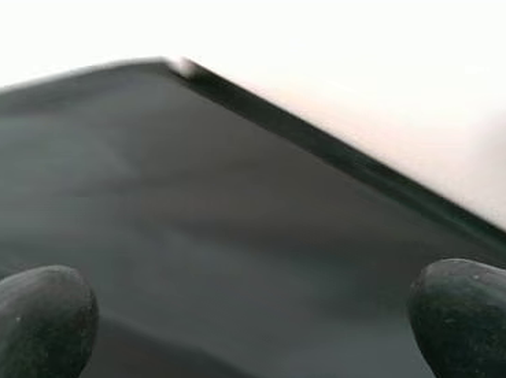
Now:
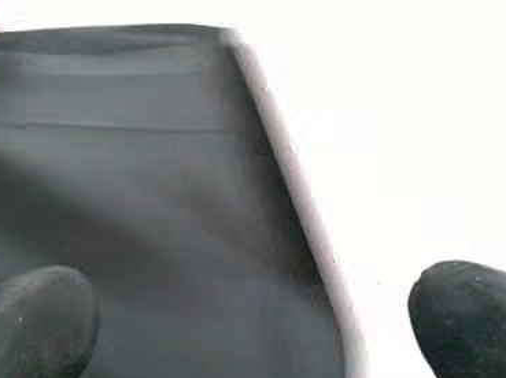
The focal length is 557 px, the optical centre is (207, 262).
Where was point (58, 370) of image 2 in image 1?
on the gripper
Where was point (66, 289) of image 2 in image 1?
on the gripper
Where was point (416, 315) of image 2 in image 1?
on the gripper
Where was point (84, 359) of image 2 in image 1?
on the gripper
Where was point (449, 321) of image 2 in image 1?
on the gripper
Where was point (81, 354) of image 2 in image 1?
on the gripper
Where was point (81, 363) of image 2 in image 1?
on the gripper
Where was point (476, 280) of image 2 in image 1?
on the gripper
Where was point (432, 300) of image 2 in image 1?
on the gripper
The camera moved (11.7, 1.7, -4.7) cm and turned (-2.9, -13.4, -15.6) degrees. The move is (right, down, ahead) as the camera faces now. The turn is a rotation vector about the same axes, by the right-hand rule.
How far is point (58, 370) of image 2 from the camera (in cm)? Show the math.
In image 1: it moves with the camera, so can't triangulate
Depth ≈ 8.1 cm
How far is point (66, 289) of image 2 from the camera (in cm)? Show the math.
In image 1: it moves with the camera, so can't triangulate
Depth ≈ 8.7 cm
